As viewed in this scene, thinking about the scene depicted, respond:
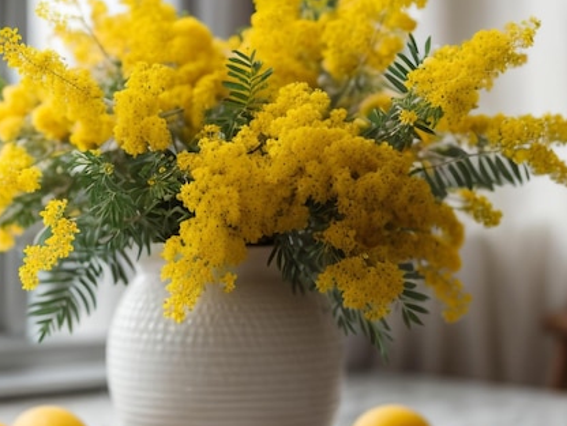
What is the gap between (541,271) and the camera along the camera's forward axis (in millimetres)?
2111

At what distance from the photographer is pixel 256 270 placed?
3.25 ft

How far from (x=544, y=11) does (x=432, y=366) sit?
0.70 meters

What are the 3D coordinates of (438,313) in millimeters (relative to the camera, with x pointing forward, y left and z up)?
(2044, -289, -188)

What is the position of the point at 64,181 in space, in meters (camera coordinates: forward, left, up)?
(1.03, 0.21, 0.03)

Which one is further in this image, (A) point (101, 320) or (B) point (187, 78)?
(A) point (101, 320)

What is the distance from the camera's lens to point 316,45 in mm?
1022

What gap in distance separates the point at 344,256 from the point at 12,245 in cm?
35

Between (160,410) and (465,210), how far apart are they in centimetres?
33

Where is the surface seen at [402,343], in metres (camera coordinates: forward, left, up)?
(2.08, -0.23, -0.25)

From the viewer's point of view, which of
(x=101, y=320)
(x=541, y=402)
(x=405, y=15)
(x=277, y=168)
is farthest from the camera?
(x=101, y=320)

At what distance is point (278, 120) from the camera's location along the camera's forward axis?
0.86 m

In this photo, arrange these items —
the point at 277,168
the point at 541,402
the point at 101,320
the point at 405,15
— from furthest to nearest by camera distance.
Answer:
the point at 101,320 > the point at 541,402 > the point at 405,15 > the point at 277,168

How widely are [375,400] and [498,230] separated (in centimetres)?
59

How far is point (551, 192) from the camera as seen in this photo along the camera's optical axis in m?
2.06

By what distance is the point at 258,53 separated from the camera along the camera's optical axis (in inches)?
38.7

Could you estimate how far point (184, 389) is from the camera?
3.14 feet

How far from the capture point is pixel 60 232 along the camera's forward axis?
2.82ft

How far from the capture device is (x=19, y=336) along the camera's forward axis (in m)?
1.87

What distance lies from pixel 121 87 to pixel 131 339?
0.75 ft

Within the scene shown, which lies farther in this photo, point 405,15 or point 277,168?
point 405,15

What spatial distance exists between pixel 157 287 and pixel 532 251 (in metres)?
1.25

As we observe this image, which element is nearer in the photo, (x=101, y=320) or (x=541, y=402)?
(x=541, y=402)
